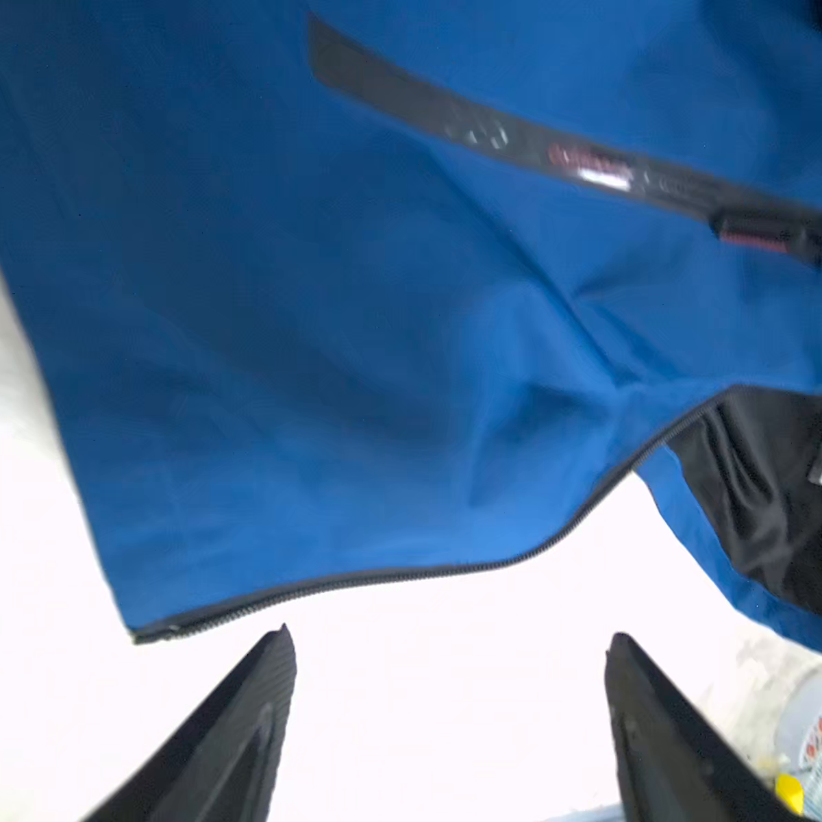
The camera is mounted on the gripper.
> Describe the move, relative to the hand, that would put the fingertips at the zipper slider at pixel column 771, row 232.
right by 0.098 metres; up by 0.067 metres; forward by 0.080 metres
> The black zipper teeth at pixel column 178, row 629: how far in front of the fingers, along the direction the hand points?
0.041 metres
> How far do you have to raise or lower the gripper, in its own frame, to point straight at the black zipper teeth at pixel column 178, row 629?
down by 0.041 metres
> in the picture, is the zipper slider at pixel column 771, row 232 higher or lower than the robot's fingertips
higher
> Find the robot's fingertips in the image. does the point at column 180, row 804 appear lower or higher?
lower
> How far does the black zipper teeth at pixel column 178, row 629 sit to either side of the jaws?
left by 0.085 metres
